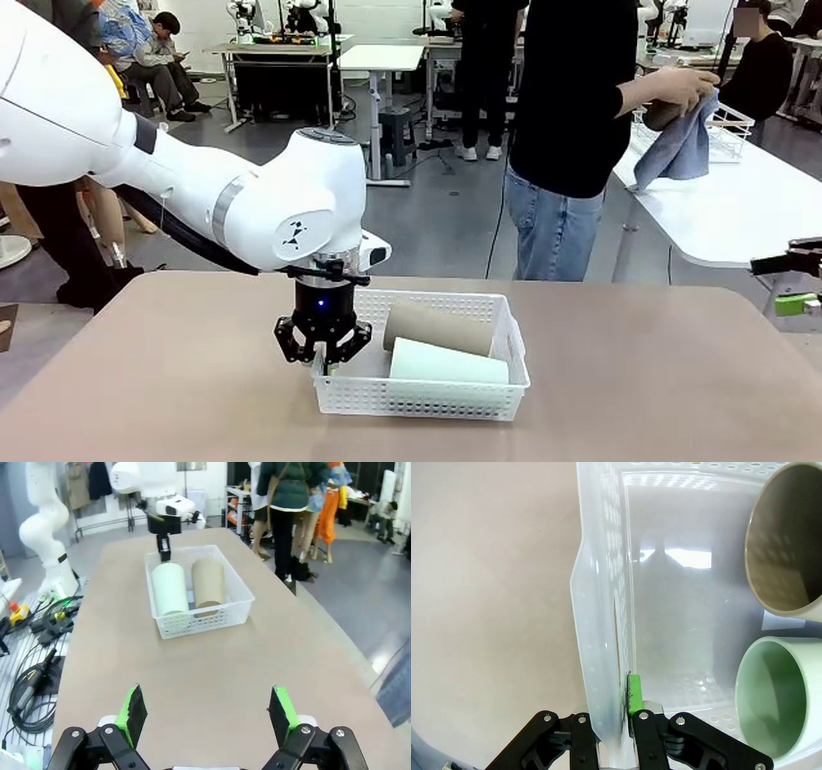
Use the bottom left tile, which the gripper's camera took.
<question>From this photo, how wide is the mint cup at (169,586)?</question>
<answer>roughly 7.5 cm</answer>
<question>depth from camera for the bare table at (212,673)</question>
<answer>Maybe 42.7 cm.</answer>
